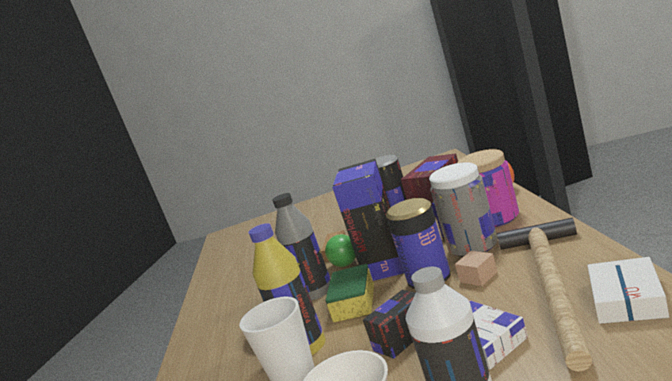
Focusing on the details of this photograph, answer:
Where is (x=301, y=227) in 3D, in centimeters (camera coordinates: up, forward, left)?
(-5.7, 86.1, 5.4)

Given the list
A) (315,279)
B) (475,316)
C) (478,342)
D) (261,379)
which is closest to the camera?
(478,342)

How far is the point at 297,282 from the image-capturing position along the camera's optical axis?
722mm

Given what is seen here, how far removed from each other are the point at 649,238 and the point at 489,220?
64.68 inches

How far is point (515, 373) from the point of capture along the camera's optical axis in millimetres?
582

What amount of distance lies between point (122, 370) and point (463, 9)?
2.29 m

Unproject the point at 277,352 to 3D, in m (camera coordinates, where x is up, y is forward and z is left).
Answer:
(-0.185, 0.633, 0.066)

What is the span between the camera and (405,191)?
1.07m

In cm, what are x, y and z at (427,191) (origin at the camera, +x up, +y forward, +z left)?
(-0.2, 104.1, -17.2)

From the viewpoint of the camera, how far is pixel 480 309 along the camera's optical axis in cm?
66.1

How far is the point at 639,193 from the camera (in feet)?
8.32

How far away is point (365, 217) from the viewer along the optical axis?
851mm

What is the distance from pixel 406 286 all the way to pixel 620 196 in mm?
2120

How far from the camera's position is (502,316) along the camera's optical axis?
0.64 metres

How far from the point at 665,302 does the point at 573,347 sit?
11.9cm

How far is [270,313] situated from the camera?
690 millimetres

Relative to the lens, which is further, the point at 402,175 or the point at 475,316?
the point at 402,175

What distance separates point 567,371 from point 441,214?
332 millimetres

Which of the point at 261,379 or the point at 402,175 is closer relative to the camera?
the point at 261,379

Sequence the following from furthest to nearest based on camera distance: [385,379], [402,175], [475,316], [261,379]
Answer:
1. [402,175]
2. [261,379]
3. [475,316]
4. [385,379]

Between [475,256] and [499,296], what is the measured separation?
7.6 centimetres

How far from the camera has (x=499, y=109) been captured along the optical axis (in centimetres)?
272.4
